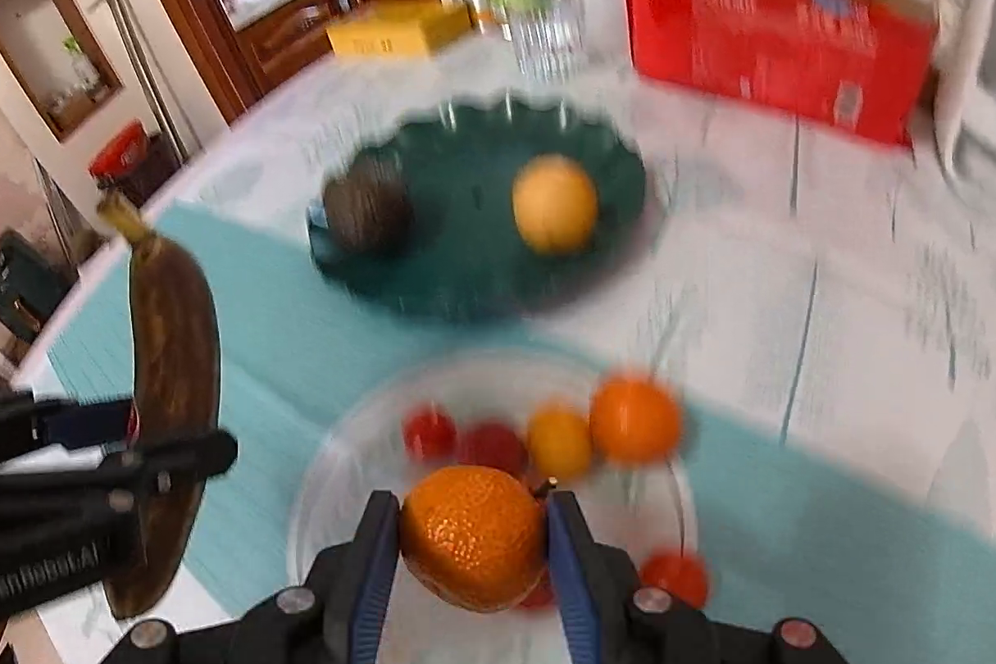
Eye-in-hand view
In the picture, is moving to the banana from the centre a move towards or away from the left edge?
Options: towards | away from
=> towards
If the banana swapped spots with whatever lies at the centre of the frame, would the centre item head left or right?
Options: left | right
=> left
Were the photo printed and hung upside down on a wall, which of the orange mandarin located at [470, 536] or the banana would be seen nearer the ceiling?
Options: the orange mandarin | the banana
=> the orange mandarin
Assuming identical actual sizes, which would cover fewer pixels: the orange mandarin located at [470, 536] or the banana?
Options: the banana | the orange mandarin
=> the banana
